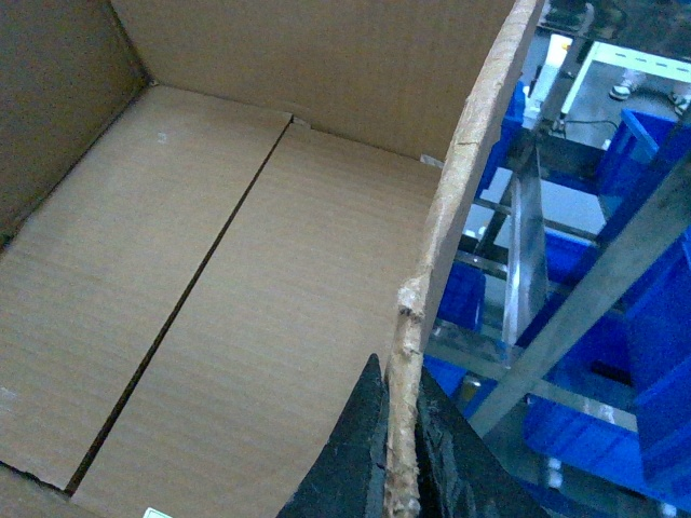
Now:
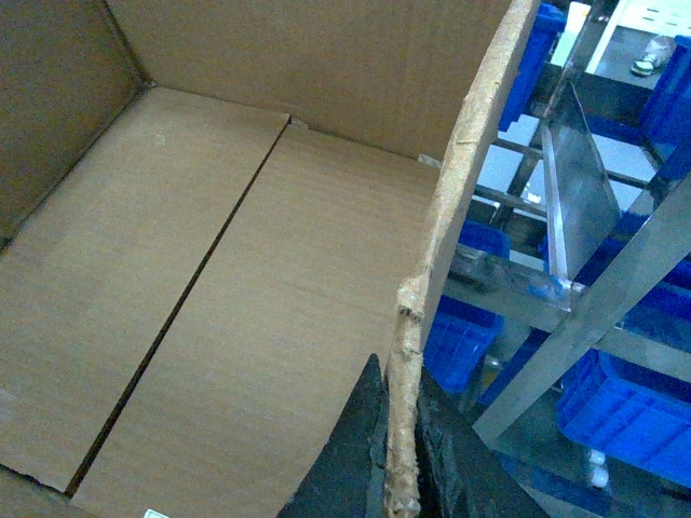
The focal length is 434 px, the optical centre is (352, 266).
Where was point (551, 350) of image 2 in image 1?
[500, 392]
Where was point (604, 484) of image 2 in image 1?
[558, 485]
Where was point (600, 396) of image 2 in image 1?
[553, 416]
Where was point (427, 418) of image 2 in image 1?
on the gripper
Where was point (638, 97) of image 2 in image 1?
[595, 155]
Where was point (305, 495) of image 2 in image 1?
on the gripper
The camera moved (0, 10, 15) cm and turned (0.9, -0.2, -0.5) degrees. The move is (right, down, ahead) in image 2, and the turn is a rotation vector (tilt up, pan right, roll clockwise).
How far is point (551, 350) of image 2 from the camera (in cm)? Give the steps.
In image 1: (500, 392)
Lens distortion: small
With the camera's turn undone = (500, 392) rotated by (-0.9, 0.2, 0.5) degrees = (501, 401)
Parallax in y = 401 - 350 = 51 px
Pixels from centre = 401 - 266 = 135 px
Depth = (focal length · move down - pixels from centre · move ahead) / parallax = (434 · 10 - 135 · 15) / 51 = (4340 - 2025) / 51 = 2315 / 51 = 45.4 cm
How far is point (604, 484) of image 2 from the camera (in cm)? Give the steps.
In image 1: (558, 485)
Lens distortion: small
With the camera's turn undone = (558, 485) rotated by (-0.9, 0.2, 0.5) degrees = (560, 496)
Parallax in x = 560 - 604 = -44 px
Pixels from centre = 560 - 352 = 208 px
Depth = (focal length · move right - pixels from centre · move ahead) / parallax = (434 · 0 - 208 · 15) / (-44) = (0 - 3120) / (-44) = -3120 / (-44) = 70.9 cm
